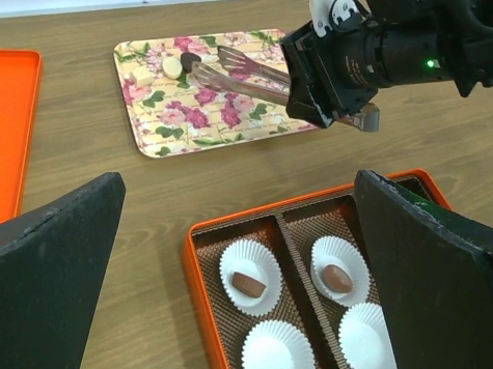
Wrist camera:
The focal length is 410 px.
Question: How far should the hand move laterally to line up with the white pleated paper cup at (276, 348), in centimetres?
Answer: right 3.5 centimetres

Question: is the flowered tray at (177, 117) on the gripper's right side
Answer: no

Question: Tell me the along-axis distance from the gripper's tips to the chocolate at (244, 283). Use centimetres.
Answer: 6.8 centimetres

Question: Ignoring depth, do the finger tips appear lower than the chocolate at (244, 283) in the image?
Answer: no

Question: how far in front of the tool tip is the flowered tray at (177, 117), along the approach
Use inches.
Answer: 11.5 inches

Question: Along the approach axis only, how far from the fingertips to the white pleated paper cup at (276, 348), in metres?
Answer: 0.006 metres

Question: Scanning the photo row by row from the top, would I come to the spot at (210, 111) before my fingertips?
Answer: yes

